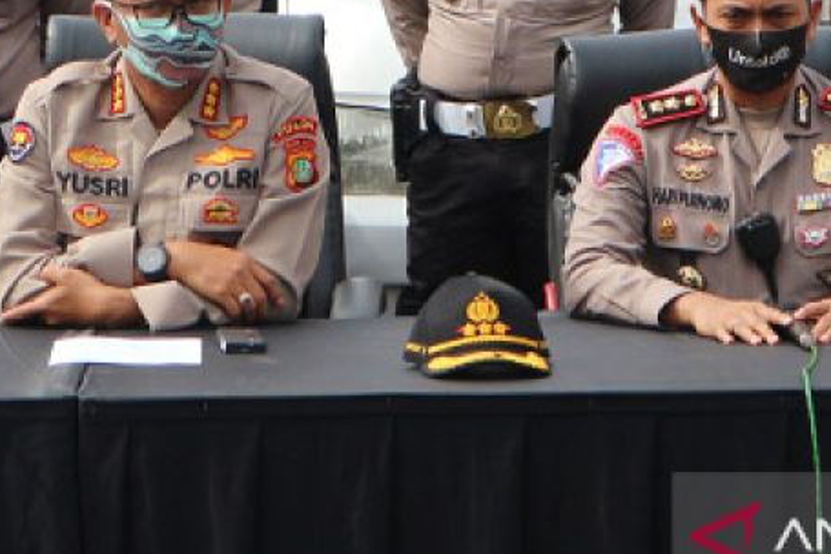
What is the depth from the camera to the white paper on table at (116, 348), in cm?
907.8
